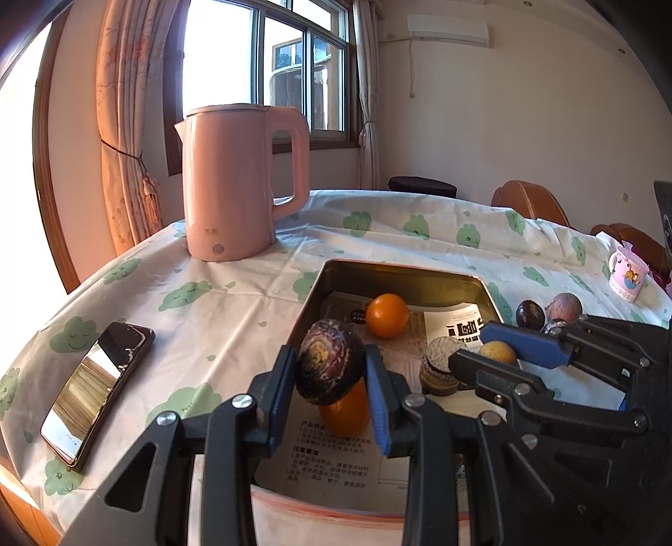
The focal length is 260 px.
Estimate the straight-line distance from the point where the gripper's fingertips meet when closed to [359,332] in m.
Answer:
0.091

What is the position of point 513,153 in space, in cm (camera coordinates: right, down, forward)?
(171.4, -124.2, 168.5)

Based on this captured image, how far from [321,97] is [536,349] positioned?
2.203 meters

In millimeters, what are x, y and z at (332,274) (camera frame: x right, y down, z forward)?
(4, -12, 243)

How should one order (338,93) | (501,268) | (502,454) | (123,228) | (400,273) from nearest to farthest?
(502,454) < (400,273) < (501,268) < (123,228) < (338,93)

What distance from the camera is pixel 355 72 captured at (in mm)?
1697

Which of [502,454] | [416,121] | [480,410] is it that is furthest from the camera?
[416,121]

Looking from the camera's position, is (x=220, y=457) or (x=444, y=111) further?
(x=444, y=111)

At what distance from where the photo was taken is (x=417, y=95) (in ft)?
6.048

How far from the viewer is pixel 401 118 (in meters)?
2.041

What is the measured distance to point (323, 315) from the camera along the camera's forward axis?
0.767ft

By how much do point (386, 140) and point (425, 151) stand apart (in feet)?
1.320

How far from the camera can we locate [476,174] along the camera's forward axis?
1.977 m

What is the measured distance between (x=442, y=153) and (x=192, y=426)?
2.636m

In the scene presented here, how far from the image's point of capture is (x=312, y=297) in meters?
0.194

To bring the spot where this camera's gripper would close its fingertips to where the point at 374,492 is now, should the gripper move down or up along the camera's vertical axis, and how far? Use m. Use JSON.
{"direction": "down", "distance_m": 0.076}

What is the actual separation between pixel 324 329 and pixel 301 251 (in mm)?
246

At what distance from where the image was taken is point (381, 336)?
0.663 feet

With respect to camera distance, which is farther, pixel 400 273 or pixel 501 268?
pixel 501 268

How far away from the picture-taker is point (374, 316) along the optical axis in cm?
20.0

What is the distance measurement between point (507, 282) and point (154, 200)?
95.4 centimetres

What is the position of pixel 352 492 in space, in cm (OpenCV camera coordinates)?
(1.3, 11.1, 10.6)

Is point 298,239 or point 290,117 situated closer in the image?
point 290,117

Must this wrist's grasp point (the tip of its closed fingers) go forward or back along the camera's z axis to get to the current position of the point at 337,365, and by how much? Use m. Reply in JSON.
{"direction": "back", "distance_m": 0.027}

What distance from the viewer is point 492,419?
6.2 centimetres

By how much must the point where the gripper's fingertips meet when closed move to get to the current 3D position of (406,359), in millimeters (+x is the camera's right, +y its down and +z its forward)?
(62, 22, 61)

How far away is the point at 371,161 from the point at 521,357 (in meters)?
2.339
